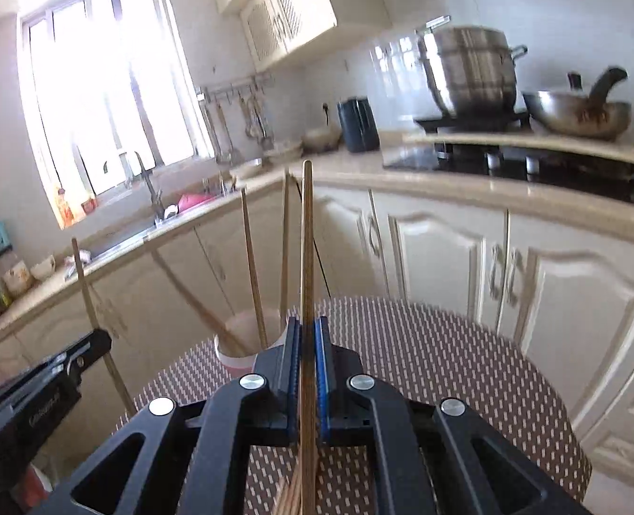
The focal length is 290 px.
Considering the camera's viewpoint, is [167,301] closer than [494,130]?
No

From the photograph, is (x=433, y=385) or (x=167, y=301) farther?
(x=167, y=301)

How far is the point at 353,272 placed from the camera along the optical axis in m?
1.13

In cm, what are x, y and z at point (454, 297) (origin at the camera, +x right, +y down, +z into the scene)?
(37.6, 11.1, 72.9)

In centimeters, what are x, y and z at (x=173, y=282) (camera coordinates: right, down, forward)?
(-50.4, 9.0, 94.1)

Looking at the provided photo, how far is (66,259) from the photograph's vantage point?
3.224 feet

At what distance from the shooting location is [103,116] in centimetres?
113.2

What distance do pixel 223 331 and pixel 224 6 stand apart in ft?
5.70

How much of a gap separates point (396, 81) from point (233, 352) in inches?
53.35

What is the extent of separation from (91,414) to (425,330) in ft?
4.42

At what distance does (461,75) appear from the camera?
58.8cm

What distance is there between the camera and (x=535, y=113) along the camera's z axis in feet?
1.62

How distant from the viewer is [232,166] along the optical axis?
1.51 meters

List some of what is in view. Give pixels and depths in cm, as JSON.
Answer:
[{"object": "pink cup", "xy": [236, 361], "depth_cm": 25.4}, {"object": "polka-dot tablecloth", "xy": [447, 363], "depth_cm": 31.0}]

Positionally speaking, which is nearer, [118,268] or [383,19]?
[118,268]

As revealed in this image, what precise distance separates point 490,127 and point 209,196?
3.644ft

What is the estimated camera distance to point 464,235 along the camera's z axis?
0.62 meters

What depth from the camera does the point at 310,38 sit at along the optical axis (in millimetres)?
994
